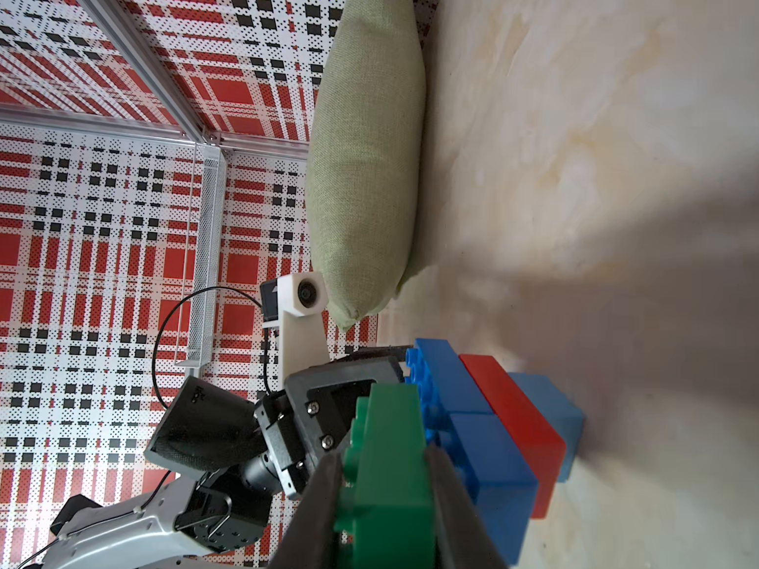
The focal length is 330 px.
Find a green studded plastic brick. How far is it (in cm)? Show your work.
Pixel: (384, 509)
Edges: (343, 488), (429, 485)
Size in pixels = sqrt((429 - 343)^2 + (488 - 485)^2) = 86 px
Real size ≈ 2.1 cm
Depth = focal length * real size / size in pixels = 330 * 2.1 / 86 = 8.1 cm
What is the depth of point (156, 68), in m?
0.560
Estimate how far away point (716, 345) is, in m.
0.092
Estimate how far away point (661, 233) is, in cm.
11.0
